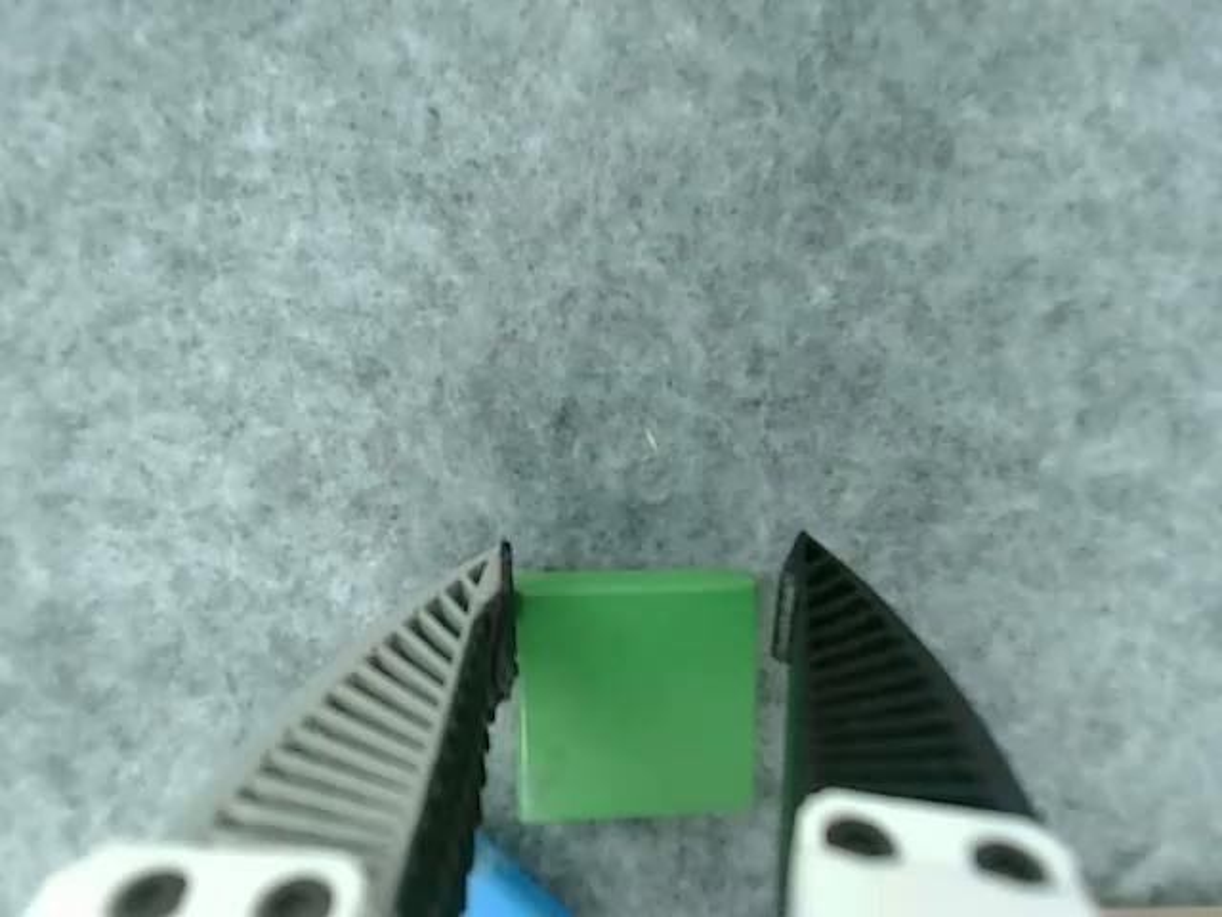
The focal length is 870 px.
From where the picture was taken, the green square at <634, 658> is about 13 centimetres away.
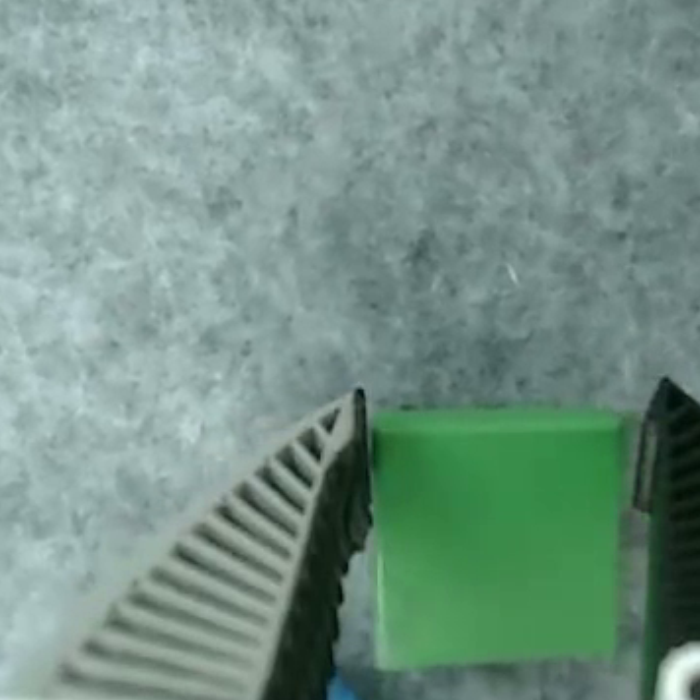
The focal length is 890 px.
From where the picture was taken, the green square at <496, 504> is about 13 centimetres away.
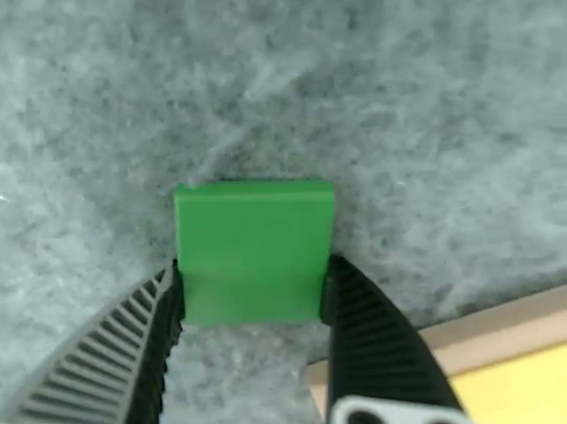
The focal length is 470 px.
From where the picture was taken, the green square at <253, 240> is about 11 centimetres away.
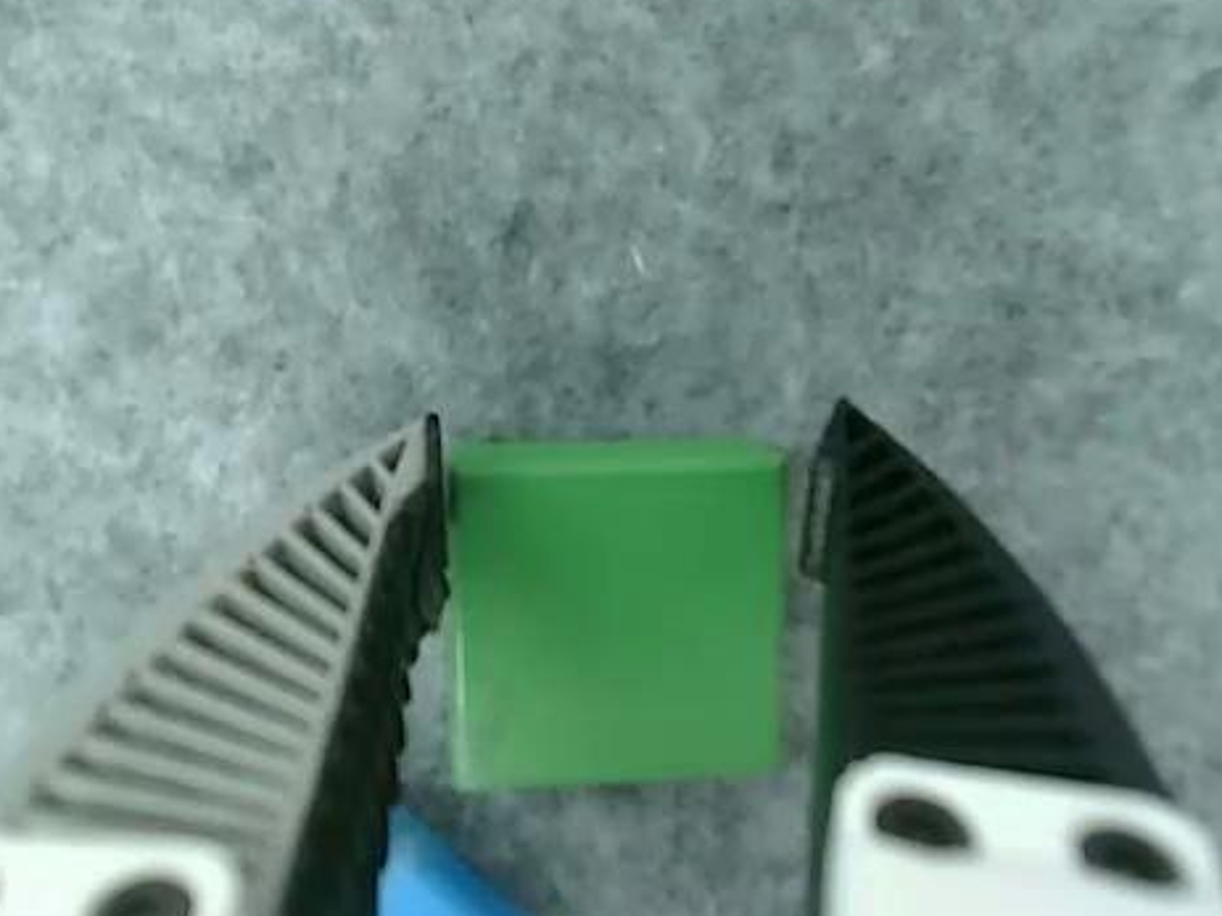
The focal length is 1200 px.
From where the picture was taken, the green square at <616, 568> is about 13 centimetres away.
